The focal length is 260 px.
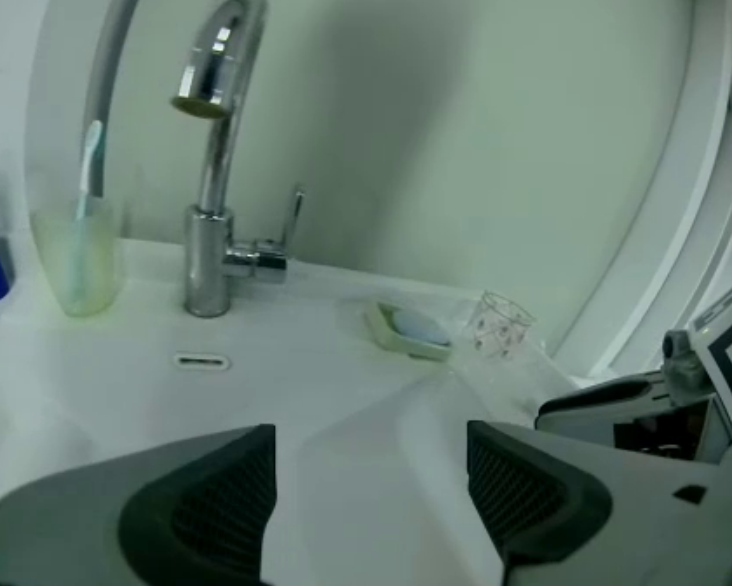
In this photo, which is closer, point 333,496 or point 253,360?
point 333,496

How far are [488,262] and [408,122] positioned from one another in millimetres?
371

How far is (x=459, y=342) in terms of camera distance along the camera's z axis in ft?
1.221

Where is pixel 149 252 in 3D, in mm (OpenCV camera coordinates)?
(-239, -46, 242)

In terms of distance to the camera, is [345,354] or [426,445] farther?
[345,354]

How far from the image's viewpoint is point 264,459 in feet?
0.238

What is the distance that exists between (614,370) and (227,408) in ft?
6.453

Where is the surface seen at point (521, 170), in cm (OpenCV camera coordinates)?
(34.5, -27.6, 50.2)

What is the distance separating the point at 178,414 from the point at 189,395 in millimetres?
20

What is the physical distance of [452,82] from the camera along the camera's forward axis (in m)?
0.378

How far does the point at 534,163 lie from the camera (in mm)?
501

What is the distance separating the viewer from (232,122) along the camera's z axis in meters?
0.174

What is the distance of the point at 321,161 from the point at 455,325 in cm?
34.3

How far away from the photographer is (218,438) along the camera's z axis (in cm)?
6.8

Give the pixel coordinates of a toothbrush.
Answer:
(93, 136)

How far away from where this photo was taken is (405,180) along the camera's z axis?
449mm

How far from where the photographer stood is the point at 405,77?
359mm

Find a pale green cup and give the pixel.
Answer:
[81,258]

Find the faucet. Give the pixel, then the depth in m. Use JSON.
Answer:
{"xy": [216, 149], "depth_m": 0.179}

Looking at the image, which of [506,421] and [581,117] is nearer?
[506,421]
